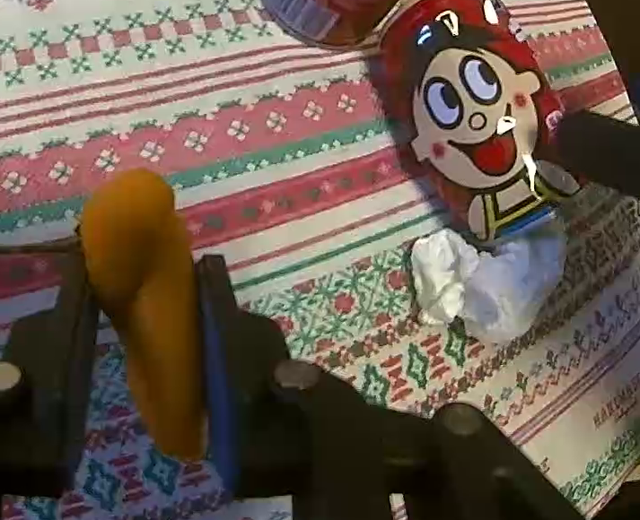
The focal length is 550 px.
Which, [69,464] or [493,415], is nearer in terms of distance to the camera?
[69,464]

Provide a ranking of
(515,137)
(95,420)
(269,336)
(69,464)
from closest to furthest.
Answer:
(69,464) → (269,336) → (95,420) → (515,137)

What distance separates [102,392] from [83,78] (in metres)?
0.098

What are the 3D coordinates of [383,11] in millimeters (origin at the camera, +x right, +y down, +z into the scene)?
(26, -83, 177)

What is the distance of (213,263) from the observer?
0.115 meters

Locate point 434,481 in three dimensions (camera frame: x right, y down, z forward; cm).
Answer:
(1.8, 3.2, 7.4)

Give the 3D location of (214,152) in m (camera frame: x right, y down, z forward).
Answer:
(-0.033, -0.034, 0.169)

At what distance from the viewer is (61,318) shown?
0.086 meters

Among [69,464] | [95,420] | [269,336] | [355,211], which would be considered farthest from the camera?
[355,211]

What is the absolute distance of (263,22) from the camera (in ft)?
0.609

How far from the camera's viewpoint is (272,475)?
0.073m

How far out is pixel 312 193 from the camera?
18.1 cm

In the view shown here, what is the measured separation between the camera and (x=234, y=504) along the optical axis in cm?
15.6

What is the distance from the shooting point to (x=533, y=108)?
6.59 inches

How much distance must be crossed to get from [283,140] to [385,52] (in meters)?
0.050

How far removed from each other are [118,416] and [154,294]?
6.4cm

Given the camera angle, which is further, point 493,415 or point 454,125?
point 493,415

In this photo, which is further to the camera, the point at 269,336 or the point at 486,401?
the point at 486,401

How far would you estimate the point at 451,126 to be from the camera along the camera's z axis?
0.568 feet

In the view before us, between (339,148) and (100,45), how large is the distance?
8.8 centimetres

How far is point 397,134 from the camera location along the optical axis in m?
0.199

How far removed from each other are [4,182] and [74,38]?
55mm
